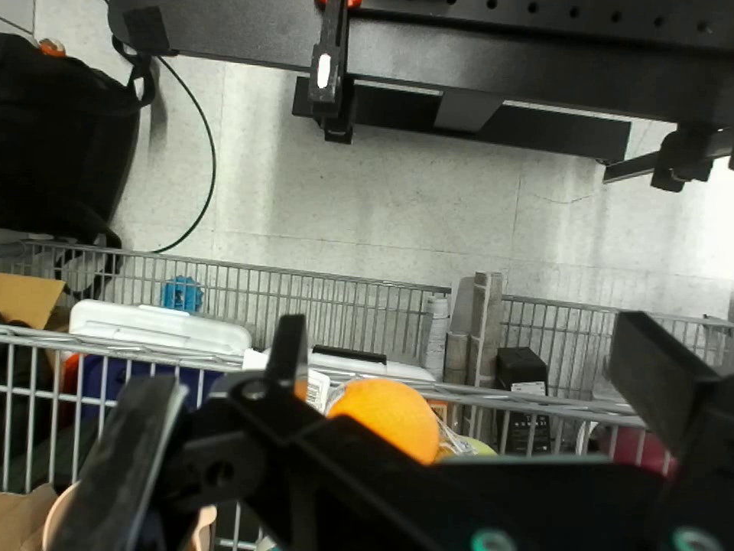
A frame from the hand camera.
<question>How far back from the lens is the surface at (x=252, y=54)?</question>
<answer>about 37.3cm</answer>
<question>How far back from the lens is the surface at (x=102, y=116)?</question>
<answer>about 98.8cm</answer>
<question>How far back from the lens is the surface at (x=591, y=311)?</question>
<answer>about 102.9cm</answer>
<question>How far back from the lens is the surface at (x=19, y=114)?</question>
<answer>about 80.9cm</answer>
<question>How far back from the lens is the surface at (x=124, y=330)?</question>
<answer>about 89.6cm</answer>
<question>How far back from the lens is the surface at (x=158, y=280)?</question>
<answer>about 113.0cm</answer>
